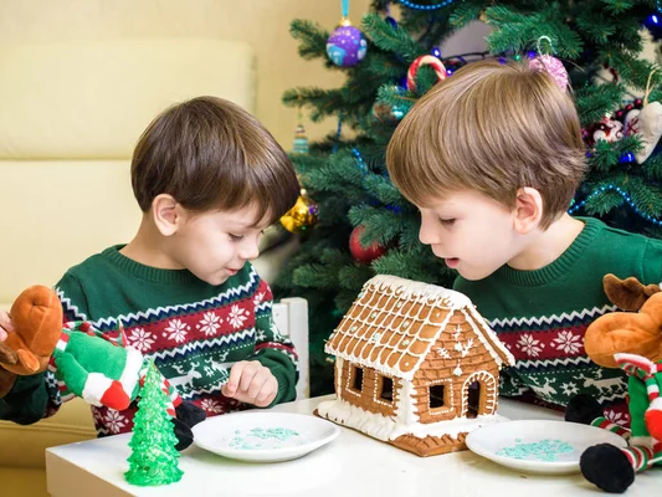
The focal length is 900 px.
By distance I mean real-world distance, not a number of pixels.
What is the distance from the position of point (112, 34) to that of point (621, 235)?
1990 millimetres

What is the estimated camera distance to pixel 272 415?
1.11 meters

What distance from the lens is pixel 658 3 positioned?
160 centimetres

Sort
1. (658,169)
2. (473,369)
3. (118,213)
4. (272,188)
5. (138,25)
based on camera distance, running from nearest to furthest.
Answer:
(473,369) < (272,188) < (658,169) < (118,213) < (138,25)

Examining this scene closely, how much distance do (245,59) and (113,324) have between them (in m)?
1.25

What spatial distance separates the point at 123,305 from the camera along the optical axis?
1.28 metres

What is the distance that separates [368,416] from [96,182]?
1391 millimetres

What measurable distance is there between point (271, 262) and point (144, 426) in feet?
3.97

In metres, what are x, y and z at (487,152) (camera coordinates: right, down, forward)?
(0.18, -0.11, 1.07)

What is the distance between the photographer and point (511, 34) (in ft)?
5.20

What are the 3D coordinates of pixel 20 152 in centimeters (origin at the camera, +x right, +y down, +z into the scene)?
(-81, -25, 234)

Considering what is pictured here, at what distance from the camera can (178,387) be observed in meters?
1.31

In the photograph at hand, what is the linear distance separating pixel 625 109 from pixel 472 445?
3.01ft

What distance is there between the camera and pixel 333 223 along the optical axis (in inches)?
83.9

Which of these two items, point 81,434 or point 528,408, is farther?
point 81,434

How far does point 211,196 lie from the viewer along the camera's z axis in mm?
1223

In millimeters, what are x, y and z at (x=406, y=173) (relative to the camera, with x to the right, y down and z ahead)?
(92, -91, 1100)

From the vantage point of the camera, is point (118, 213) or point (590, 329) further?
point (118, 213)

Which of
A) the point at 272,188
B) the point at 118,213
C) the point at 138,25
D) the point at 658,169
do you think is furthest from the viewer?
the point at 138,25

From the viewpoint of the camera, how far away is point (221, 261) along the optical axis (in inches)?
49.1

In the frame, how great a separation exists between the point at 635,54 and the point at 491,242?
80 centimetres

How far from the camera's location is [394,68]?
197 centimetres

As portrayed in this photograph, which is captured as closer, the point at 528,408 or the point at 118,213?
the point at 528,408
